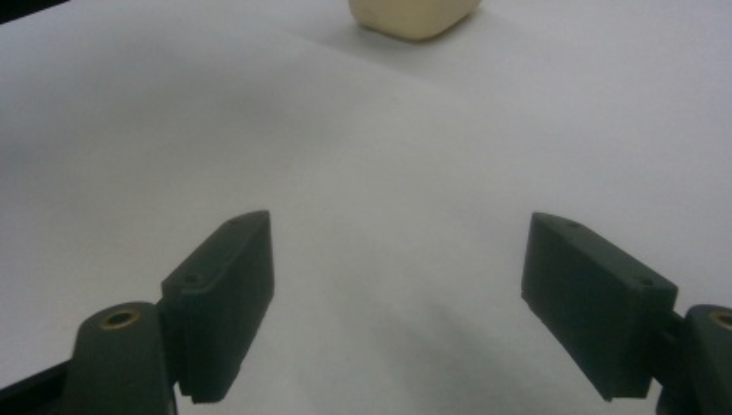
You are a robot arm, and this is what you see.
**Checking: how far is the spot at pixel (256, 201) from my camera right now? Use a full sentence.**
The distance between the camera and the spot at pixel (256, 201) comes out to 7.2 in.

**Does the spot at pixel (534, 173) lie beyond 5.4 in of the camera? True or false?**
true

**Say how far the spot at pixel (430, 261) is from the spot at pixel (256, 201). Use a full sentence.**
The estimated distance from the spot at pixel (256, 201) to the spot at pixel (430, 261) is 3.5 in.

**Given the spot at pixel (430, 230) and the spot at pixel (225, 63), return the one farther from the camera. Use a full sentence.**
Ranking the spot at pixel (430, 230) and the spot at pixel (225, 63) by depth, the farther comes out as the spot at pixel (225, 63).

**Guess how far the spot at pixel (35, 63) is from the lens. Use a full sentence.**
The z-distance from the camera to the spot at pixel (35, 63) is 12.6 in.

